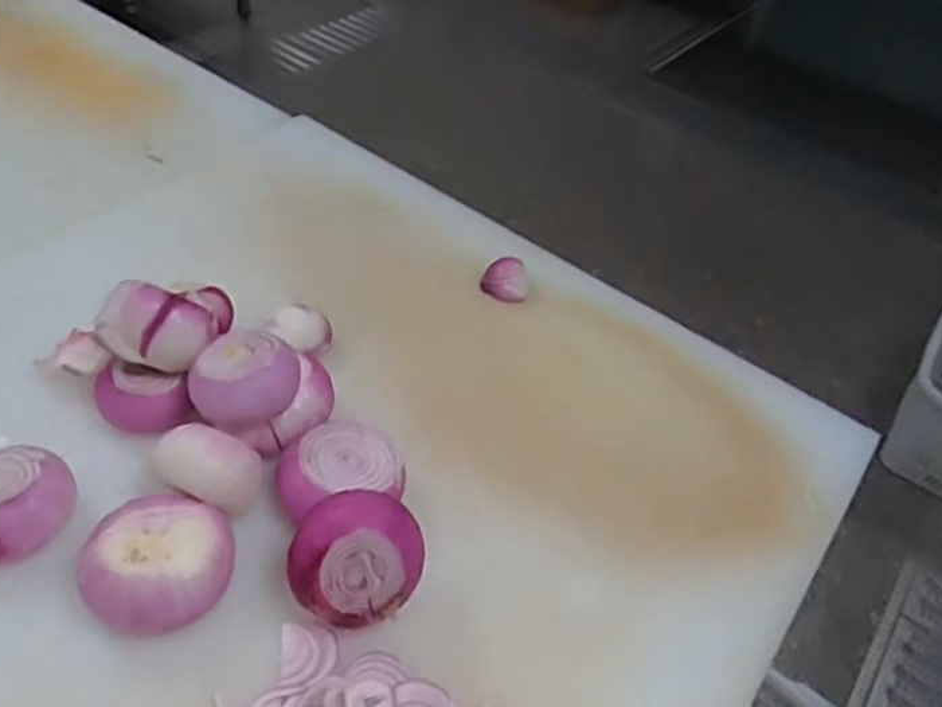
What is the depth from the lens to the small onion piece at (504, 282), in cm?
81.3
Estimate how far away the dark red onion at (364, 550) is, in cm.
54.1
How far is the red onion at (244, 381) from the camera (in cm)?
60.7
